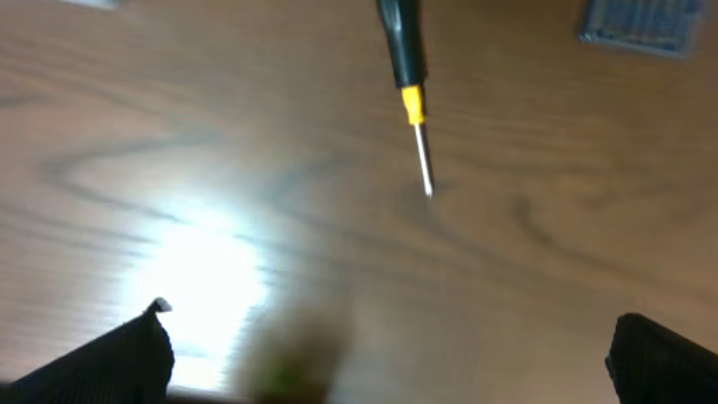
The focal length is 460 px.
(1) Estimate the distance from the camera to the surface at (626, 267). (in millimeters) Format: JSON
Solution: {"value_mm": 323}
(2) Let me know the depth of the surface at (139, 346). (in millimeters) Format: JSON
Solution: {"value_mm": 90}
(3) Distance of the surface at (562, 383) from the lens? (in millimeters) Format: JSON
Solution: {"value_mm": 343}
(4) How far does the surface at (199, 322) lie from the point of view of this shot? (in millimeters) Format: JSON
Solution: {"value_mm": 328}
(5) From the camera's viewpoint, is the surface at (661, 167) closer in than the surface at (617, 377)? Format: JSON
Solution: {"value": false}
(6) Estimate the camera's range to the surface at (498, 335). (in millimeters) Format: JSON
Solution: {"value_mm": 333}
